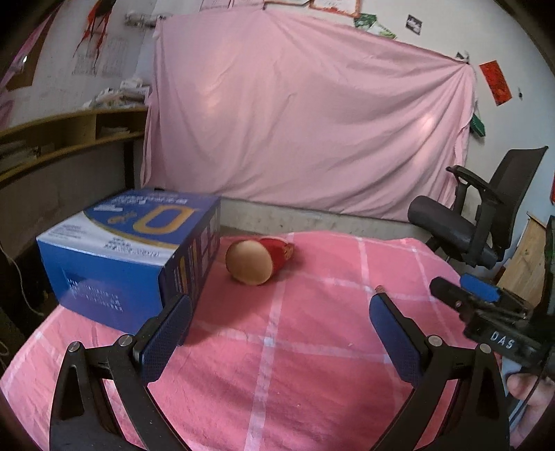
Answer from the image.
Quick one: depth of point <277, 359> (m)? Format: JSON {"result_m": 0.141}
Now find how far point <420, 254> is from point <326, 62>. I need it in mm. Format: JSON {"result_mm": 1037}
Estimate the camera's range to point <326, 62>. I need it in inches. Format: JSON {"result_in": 31.5}
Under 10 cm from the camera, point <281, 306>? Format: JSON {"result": false}
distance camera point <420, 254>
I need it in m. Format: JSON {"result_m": 0.298}
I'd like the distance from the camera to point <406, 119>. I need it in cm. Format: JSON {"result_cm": 86.8}
